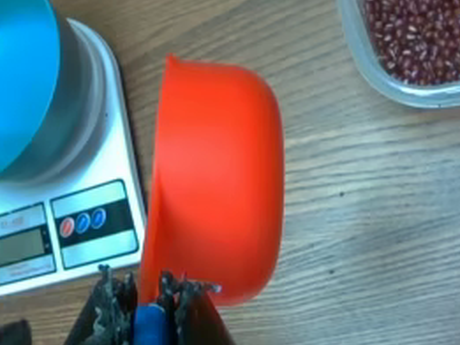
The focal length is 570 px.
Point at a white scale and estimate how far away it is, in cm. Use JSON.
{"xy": [60, 220], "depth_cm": 44.8}
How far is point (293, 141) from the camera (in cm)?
40.6
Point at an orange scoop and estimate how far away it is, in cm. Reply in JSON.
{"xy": [214, 234], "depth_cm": 11.6}
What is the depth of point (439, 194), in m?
0.36
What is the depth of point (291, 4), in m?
0.43
